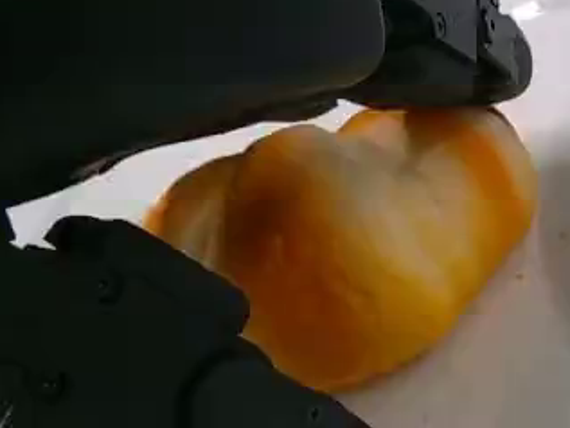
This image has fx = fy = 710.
What's the z-distance of the spot at pixel (427, 236) from the camera? Reply in plain English. -> 14.3 centimeters, roughly.
What's the z-distance of the bread @ (353, 240) from the camera? Reply in plain English. -> 13.5 centimeters, roughly.
What's the z-distance of the spot at pixel (151, 187) from the camera? Reply in plain English. -> 28.0 centimeters, roughly.
What's the z-distance of the spot at pixel (295, 304) from the camera? Reply in plain English. -> 13.7 centimeters, roughly.
What's the z-distance of the spot at pixel (236, 382) from the camera? Reply in plain English. -> 9.6 centimeters, roughly.
